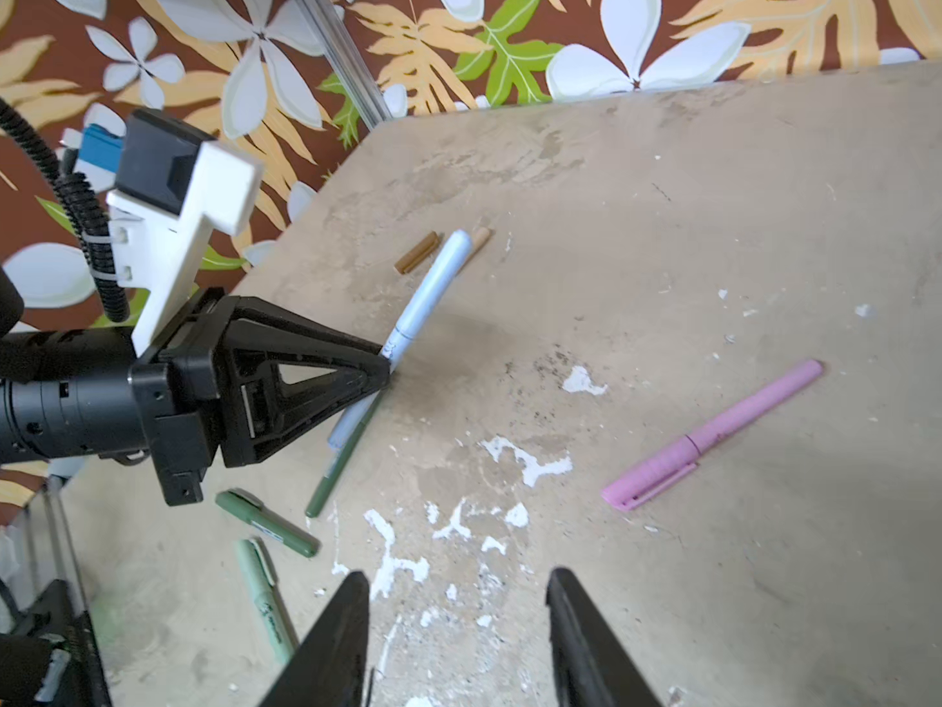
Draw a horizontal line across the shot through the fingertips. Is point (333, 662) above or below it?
below

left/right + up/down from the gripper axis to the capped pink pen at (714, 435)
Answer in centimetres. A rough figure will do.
15 centimetres right / 6 centimetres down

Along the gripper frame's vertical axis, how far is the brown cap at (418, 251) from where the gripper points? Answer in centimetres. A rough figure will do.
4 centimetres down

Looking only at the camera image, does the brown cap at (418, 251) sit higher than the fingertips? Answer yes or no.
yes

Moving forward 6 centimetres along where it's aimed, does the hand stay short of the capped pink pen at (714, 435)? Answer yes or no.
yes

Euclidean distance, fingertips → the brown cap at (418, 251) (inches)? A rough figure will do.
16 inches

